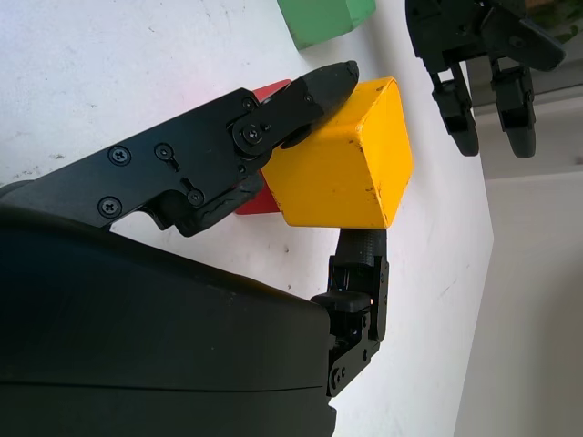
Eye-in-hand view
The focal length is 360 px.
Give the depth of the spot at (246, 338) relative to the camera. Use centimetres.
About 7 centimetres
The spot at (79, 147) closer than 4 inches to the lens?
Nope
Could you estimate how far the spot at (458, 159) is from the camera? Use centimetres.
About 58 centimetres
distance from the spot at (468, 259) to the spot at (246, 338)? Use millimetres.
About 641 millimetres
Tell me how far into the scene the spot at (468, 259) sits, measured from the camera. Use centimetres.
About 63 centimetres
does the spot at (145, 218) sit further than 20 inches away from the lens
Nope
